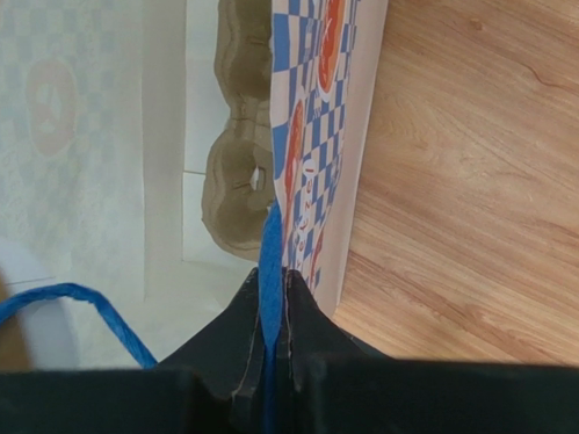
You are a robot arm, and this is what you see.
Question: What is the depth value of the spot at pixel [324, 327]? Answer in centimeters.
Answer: 9.6 centimeters

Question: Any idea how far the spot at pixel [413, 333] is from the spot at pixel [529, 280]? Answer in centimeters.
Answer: 10.1 centimeters

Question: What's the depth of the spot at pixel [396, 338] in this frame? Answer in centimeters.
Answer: 43.2 centimeters

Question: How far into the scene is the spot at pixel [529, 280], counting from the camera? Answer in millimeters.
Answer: 390 millimeters

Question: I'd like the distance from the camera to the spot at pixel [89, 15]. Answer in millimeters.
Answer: 410 millimeters

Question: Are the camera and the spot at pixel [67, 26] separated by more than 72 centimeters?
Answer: Nope

